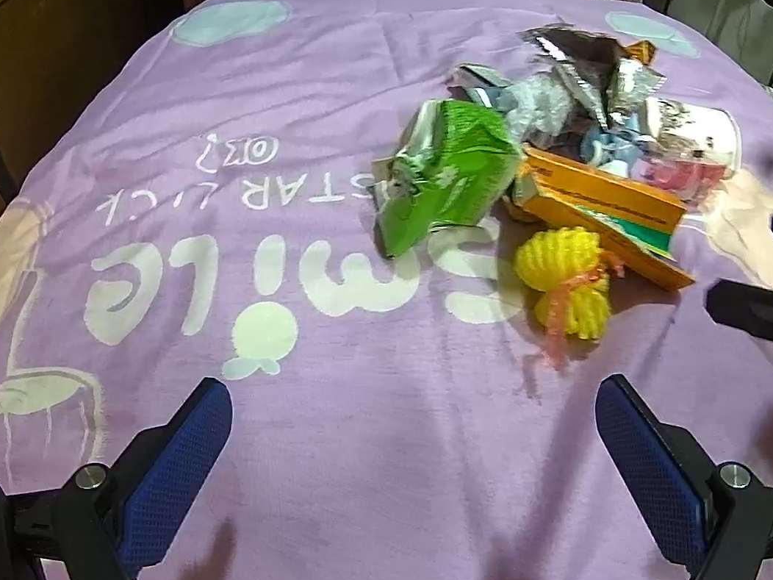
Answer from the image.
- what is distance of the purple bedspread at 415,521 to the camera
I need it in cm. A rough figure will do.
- around 16 cm
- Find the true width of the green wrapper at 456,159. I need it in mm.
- around 60 mm
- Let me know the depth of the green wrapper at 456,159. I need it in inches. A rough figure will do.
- around 8 in
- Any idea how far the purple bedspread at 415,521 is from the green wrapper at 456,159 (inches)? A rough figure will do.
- around 6 in
